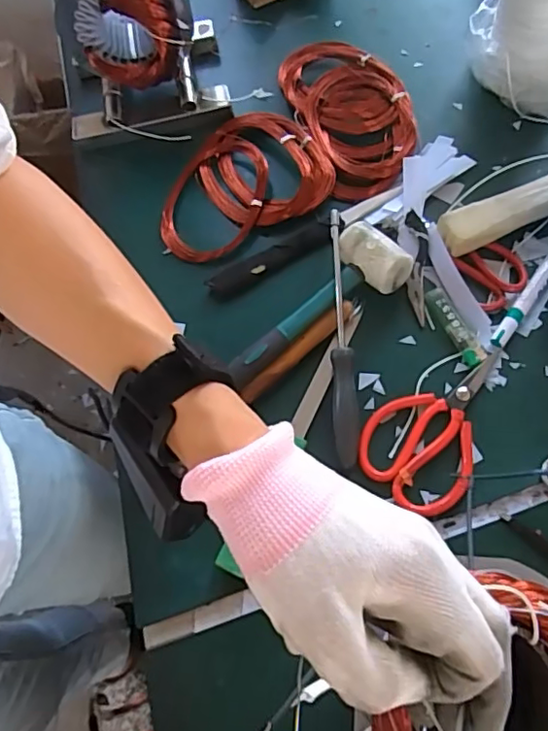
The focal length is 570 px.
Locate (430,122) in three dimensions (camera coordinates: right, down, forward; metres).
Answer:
(0.201, -0.314, 0.677)

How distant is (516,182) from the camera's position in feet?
1.87

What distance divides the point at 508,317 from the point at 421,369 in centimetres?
9.8

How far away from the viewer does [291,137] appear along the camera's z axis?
63.3 centimetres

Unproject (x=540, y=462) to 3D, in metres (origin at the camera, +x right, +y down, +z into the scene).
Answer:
(0.227, 0.077, 0.489)

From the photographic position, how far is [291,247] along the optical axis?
59.2 centimetres

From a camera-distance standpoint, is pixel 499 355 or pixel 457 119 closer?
pixel 499 355

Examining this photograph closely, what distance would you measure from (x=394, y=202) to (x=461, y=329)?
166mm

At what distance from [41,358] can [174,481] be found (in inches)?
28.89

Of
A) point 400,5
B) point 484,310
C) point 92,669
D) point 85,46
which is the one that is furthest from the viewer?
point 92,669

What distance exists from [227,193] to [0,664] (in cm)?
52.7

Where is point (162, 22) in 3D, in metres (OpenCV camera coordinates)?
(-0.119, -0.369, 0.565)

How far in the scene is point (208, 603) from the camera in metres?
0.49

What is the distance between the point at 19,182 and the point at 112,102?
44.1cm

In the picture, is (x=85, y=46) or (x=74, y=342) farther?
(x=85, y=46)

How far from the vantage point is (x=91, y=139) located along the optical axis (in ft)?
2.17

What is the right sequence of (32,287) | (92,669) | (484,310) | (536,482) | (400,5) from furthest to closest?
(92,669)
(400,5)
(484,310)
(536,482)
(32,287)

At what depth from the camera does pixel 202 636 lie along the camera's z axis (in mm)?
480

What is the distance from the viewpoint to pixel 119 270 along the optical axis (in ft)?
0.94

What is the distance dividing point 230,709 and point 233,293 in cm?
34.5

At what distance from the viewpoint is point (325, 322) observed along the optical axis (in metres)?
0.55

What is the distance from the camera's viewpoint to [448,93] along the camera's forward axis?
66.2 centimetres

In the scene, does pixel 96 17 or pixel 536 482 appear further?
pixel 96 17
